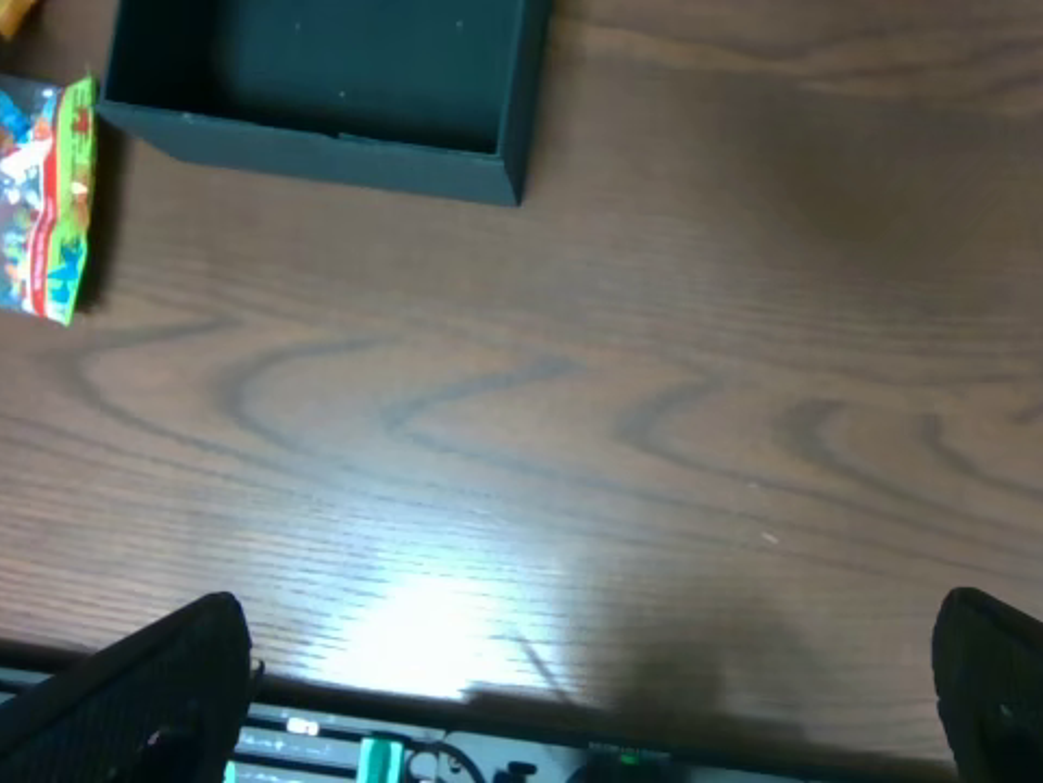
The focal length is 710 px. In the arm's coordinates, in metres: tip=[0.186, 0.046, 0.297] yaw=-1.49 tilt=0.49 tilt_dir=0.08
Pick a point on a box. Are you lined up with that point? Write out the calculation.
Box: pixel (337, 90)
Where the gripper would land: (581, 482)
Offset right in the picture ≈ -0.145 m
Offset up in the picture ≈ 0.227 m
Picture right, in the arm's axes = (cos(yaw), sin(yaw)) = (cos(-1.49), sin(-1.49)) = (0.081, -0.997)
Picture up, in the arm's axes = (-sin(yaw), cos(yaw)) = (0.997, 0.081)
Move = offset right * picture right + offset up * picture up = -0.145 * (0.081, -0.997) + 0.227 * (0.997, 0.081) = (0.215, 0.163) m
Target = tip + move = (0.186, 0.046) + (0.215, 0.163) = (0.401, 0.209) m
Length of the move = sqrt(0.215^2 + 0.163^2) = 0.270 m
Lined up (within 0.02 m)? 0.270 >= 0.02, so no
